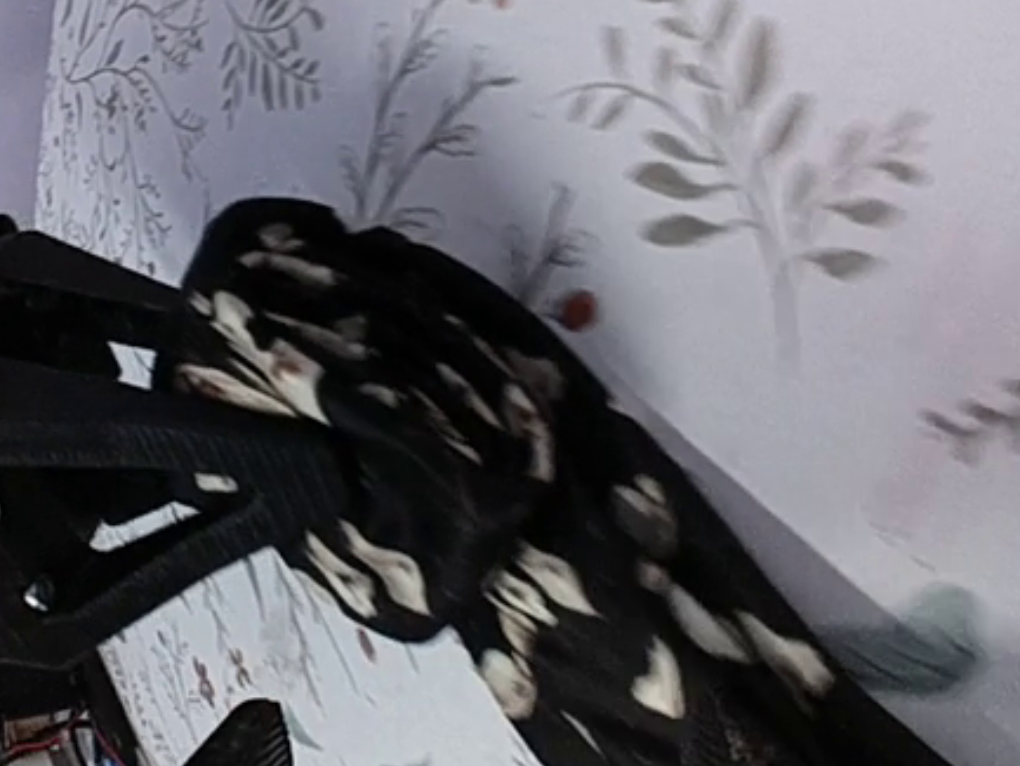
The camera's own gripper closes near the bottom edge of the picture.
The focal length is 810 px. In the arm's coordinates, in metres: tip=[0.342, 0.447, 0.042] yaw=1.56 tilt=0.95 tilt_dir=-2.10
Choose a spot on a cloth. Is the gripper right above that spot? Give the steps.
Cloth: at (427, 465)
Going straight down, the gripper lands at: (599, 678)
Offset right in the image ≈ -0.012 m
Offset up in the image ≈ 0.034 m
Image right, in the arm's axes = (cos(yaw), sin(yaw)) = (cos(1.56), sin(1.56)) = (0.011, 1.000)
Image up, in the arm's axes = (-sin(yaw), cos(yaw)) = (-1.000, 0.011)
Move = offset right × image right + offset up × image up = -0.012 × (0.011, 1.000) + 0.034 × (-1.000, 0.011) = (-0.034, -0.012) m
New position = tip + move = (0.342, 0.447) + (-0.034, -0.012) = (0.308, 0.435) m
Length of the move = √((-0.034)² + (-0.012)²) = 0.036 m
Lined up (within 0.02 m)? 0.036 ≥ 0.02, so no
